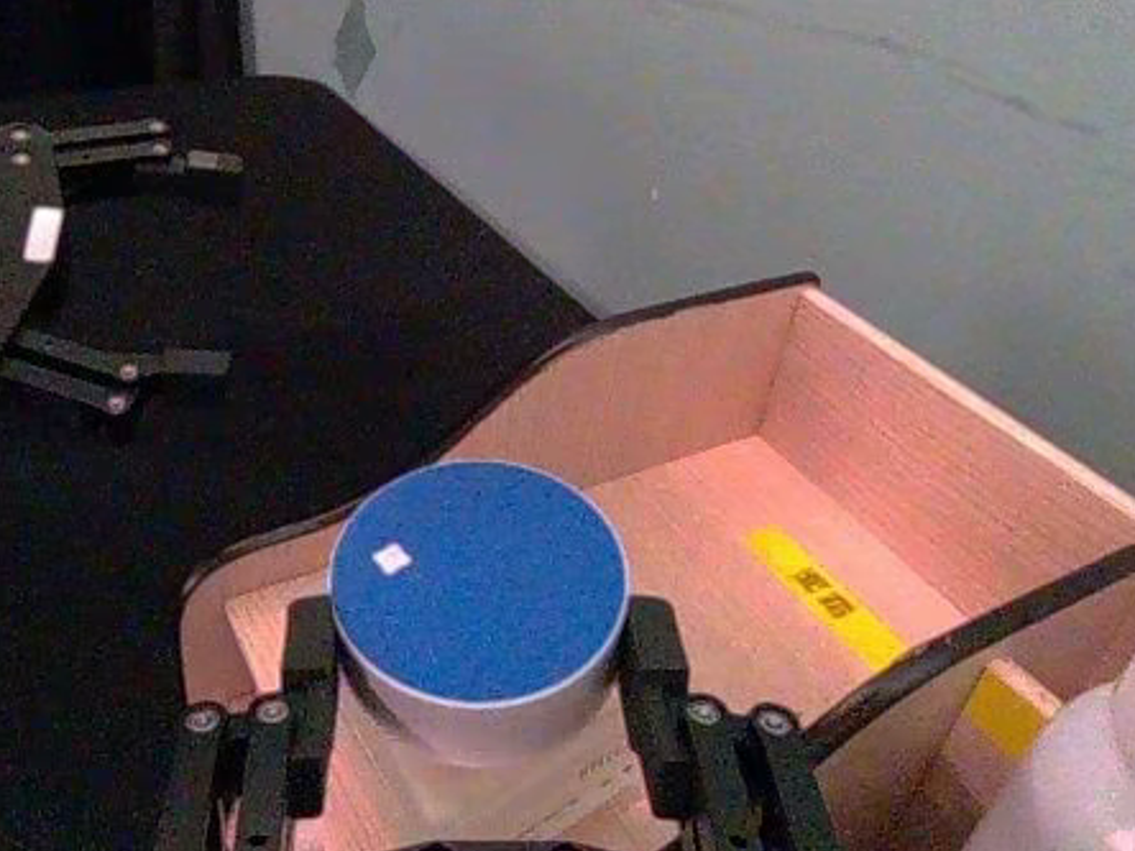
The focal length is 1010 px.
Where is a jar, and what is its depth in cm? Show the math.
Pixel: (476, 601)
Edges: (376, 493), (593, 709)
Span in the image = √((593 - 376)² + (709 - 493)²) = 306 px
Physical span ≈ 4.7 cm
Depth = focal length × physical span / span in the image = 1010 × 4.7 / 306 = 15.5 cm
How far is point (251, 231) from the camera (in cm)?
58.0
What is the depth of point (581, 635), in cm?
14.7
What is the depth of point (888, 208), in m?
0.363
